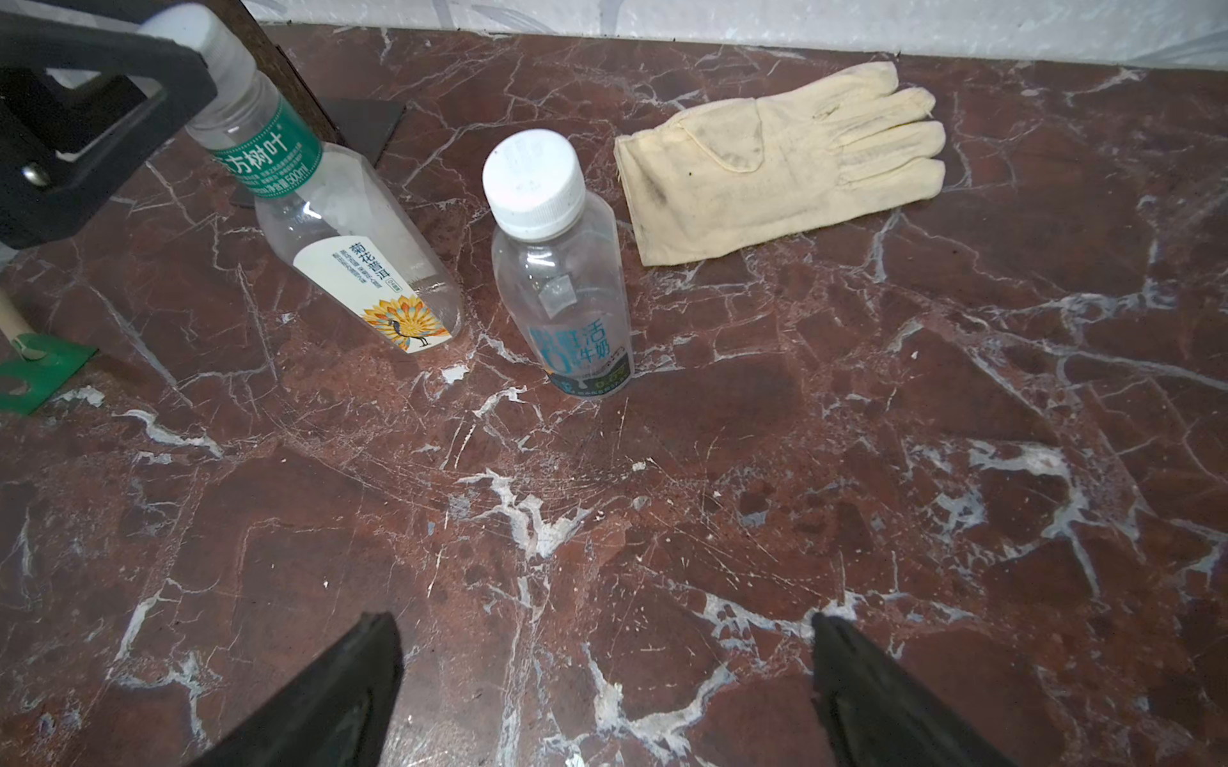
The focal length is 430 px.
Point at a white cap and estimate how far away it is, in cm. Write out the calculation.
Location: (532, 180)
Edge pixels: (517, 133), (552, 238)
Size in pixels = √((552 − 517)² + (238 − 133)²) = 111 px
Physical size ≈ 4.3 cm
Distance from the camera = focal length × physical size ÷ size in pixels = 430 × 4.3 ÷ 111 = 16.7 cm
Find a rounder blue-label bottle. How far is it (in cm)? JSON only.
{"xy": [563, 280], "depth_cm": 19.6}
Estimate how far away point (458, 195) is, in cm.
40.1
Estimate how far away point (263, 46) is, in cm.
35.5
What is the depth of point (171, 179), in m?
0.470
